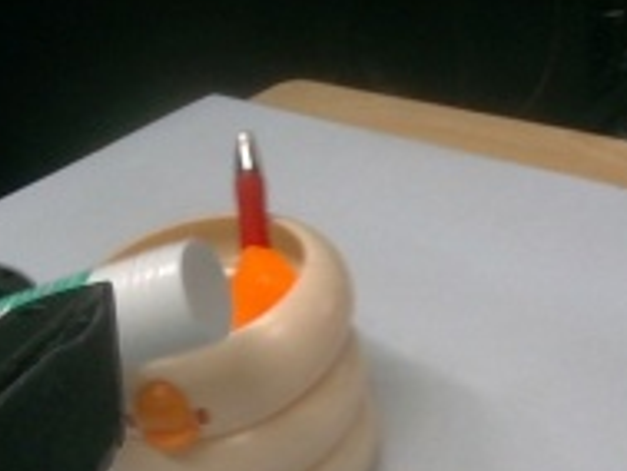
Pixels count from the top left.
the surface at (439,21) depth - 156 centimeters
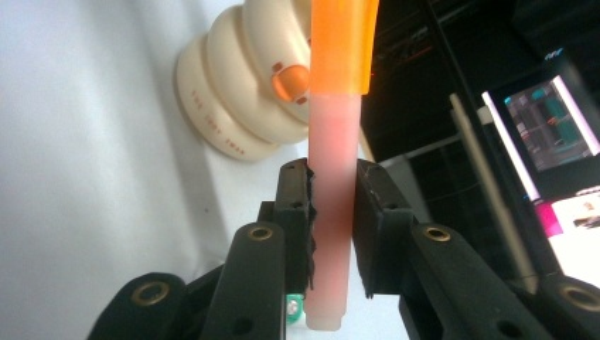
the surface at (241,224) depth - 22 centimeters
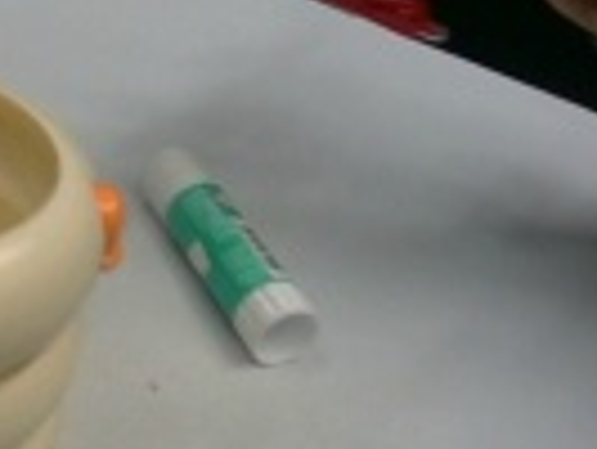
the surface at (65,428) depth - 29 centimeters
